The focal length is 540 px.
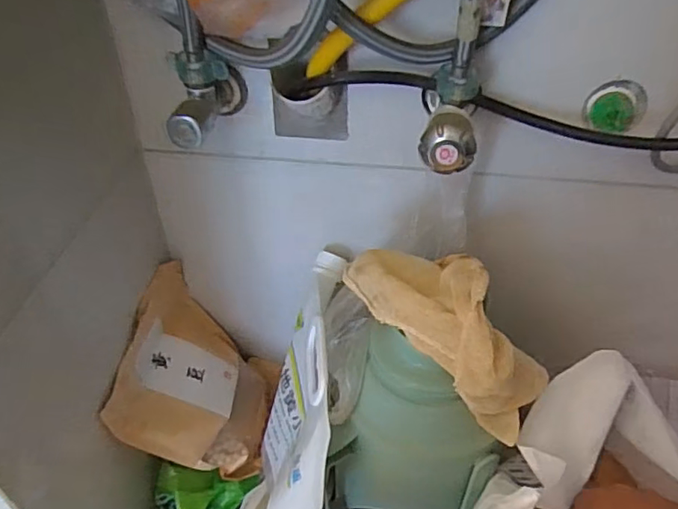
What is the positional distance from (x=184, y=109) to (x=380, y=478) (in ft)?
1.061

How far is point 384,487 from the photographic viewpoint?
1.446 ft

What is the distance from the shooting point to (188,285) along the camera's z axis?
590 mm

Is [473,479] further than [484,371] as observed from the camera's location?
Yes

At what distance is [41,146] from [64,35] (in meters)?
0.077

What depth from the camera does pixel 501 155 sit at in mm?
452

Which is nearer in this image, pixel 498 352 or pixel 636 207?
pixel 498 352

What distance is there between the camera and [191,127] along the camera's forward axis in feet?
1.253

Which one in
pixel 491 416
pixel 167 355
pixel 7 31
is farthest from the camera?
pixel 167 355

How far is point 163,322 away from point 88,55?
26.1 cm

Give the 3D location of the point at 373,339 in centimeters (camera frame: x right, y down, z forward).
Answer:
(2.7, 6.6, 42.3)

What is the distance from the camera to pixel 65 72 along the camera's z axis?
37.7cm

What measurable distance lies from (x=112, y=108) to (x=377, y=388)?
0.303 metres

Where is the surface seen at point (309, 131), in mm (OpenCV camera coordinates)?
(-24, -103, 454)

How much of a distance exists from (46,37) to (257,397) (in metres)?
0.402

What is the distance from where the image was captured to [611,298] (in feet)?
1.834

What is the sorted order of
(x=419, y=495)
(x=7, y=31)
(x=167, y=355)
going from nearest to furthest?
(x=7, y=31) → (x=419, y=495) → (x=167, y=355)

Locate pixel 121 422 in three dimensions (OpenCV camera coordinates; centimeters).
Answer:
(-19.5, 15.0, 48.7)

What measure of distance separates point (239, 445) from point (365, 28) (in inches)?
16.66

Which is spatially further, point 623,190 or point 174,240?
point 174,240

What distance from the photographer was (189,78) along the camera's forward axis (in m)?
0.386

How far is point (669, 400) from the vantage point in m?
0.558

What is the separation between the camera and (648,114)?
412 millimetres
